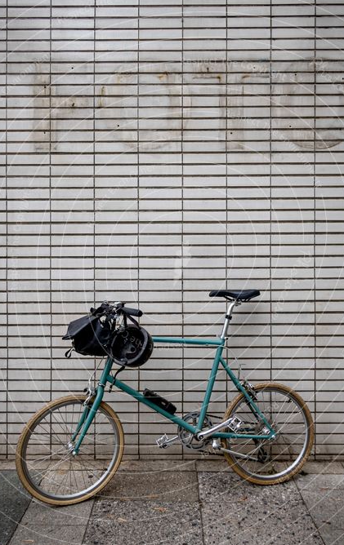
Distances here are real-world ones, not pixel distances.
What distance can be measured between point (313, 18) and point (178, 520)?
15.4ft

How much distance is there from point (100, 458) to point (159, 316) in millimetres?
1513

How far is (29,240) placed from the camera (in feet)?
15.2

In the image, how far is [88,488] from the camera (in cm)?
398

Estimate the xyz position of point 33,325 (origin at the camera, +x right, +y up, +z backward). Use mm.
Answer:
(-1367, -524, -4634)

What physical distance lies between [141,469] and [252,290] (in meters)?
1.99

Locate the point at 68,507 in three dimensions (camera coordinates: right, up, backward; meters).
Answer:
(-0.87, -1.97, -3.86)

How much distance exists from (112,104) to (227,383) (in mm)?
2951

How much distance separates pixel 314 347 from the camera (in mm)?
4534

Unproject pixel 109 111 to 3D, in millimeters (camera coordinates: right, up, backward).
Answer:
(-601, 1563, -4581)

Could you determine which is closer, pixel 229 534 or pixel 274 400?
pixel 229 534

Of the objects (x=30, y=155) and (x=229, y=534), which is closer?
(x=229, y=534)

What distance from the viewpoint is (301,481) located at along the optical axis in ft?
13.7

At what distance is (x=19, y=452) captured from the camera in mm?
3783

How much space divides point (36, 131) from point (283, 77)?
8.08 ft

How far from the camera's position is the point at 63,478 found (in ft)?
13.9

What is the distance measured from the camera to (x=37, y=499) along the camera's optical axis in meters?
3.90

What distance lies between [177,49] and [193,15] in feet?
1.17

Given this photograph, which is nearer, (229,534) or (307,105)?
(229,534)

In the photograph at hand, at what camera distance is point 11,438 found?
15.1 ft

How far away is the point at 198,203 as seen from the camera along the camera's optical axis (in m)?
4.56
